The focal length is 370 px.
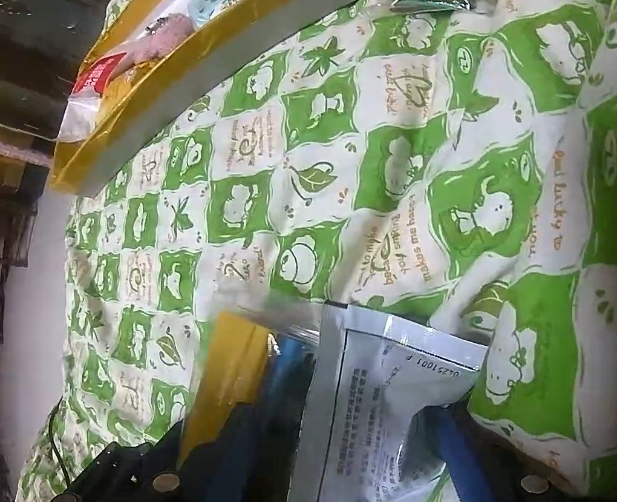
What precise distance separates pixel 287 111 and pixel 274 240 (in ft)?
0.229

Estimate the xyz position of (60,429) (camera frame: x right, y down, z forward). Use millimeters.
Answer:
(-242, 153, 263)

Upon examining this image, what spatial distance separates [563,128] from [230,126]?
17.3 cm

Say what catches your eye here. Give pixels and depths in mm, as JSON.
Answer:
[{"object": "white printed packet", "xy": [384, 427], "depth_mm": 112}]

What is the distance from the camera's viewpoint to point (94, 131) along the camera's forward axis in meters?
0.222

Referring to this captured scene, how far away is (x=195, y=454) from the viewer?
0.276 feet

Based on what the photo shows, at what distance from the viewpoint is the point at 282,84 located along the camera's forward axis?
19.3 cm

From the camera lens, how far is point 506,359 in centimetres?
8.2

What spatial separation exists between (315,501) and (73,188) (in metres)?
0.305

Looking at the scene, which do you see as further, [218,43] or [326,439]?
[218,43]

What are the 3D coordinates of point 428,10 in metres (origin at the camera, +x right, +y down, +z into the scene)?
(0.052, -0.118, 0.144)

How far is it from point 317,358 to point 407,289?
0.135 ft

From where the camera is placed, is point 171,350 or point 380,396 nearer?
point 380,396

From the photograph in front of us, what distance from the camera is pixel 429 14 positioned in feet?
0.488

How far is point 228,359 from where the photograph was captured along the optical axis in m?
0.148

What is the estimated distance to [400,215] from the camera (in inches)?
5.38

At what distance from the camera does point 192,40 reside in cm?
17.9

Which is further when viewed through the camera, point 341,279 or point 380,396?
point 341,279
